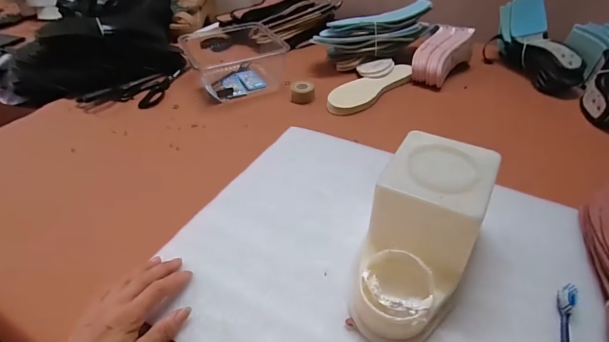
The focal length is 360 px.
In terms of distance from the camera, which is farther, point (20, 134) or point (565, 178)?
point (20, 134)

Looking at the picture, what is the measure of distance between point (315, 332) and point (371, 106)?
432mm

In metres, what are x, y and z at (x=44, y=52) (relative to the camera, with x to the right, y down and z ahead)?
(-0.577, -0.264, 0.799)

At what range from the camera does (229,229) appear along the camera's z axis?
1.474 feet

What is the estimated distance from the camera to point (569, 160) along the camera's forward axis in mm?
490

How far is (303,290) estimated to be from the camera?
1.258 feet

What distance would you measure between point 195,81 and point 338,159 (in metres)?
0.407

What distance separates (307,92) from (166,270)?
424 millimetres

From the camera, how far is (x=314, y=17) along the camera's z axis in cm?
91.4

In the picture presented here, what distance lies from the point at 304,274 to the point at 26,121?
0.625 metres

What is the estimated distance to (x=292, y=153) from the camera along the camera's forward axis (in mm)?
556

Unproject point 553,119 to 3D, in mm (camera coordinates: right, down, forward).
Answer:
(413, -85, 597)

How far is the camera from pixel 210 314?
0.365 meters

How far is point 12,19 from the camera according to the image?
1.396 metres

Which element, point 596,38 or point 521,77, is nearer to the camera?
point 596,38

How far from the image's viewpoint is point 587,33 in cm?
67.2

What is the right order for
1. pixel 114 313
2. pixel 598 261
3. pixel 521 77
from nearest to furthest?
pixel 114 313 < pixel 598 261 < pixel 521 77

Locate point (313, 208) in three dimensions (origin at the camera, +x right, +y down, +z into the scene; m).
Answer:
(0.012, 0.049, 0.469)

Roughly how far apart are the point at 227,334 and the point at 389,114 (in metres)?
0.442

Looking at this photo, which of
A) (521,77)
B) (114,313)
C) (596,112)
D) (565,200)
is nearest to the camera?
(114,313)

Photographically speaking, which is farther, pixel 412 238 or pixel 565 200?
pixel 565 200

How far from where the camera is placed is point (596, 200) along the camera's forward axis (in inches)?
16.54

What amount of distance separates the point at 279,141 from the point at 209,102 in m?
0.216
